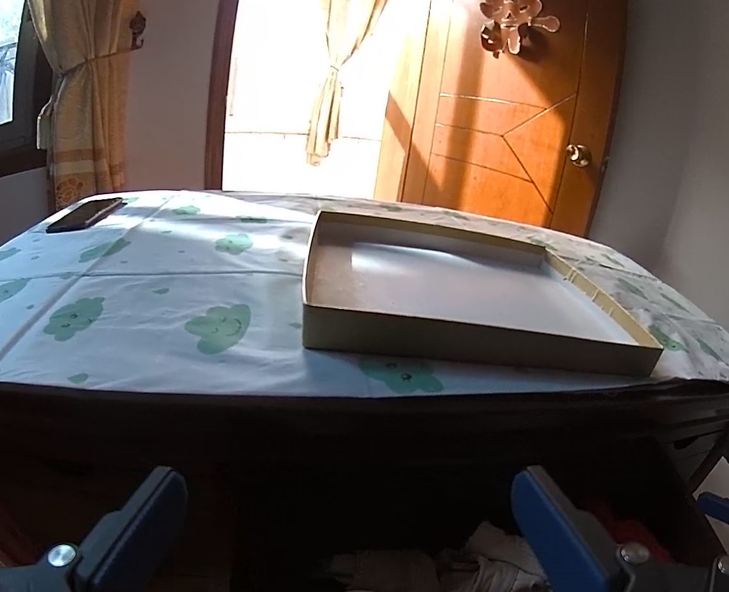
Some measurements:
the spot at (375, 114) camera depth: 301.0 centimeters
larger camera distance the spot at (254, 266) or the spot at (333, 108): the spot at (333, 108)
estimated depth of the spot at (468, 63): 119.8 centimeters
more distant: the spot at (627, 227) or the spot at (405, 95): the spot at (405, 95)
distance camera to the spot at (132, 307): 26.6 centimeters
